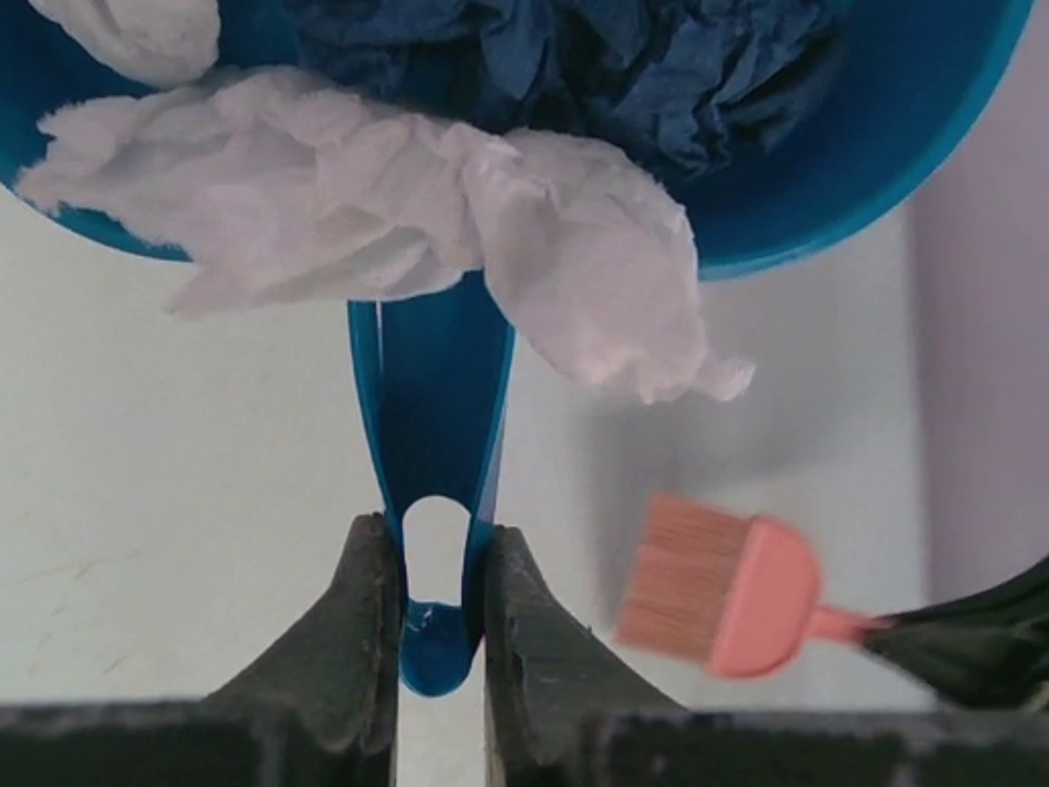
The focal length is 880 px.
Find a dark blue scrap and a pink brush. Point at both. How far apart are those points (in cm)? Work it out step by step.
Dark blue scrap: at (501, 45), depth ≈ 9.9 cm
Pink brush: at (722, 607), depth ≈ 54.3 cm
Difference in the image plane ≈ 21.6 cm
Depth difference = 54.3 - 9.9 = 44.4 cm
Distance = √(difference in the image plane² + depth difference²) = √(21.6² + 44.4²) = 49.4 cm
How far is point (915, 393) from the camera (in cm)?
82.6
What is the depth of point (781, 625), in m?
0.54
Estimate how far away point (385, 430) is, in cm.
11.5
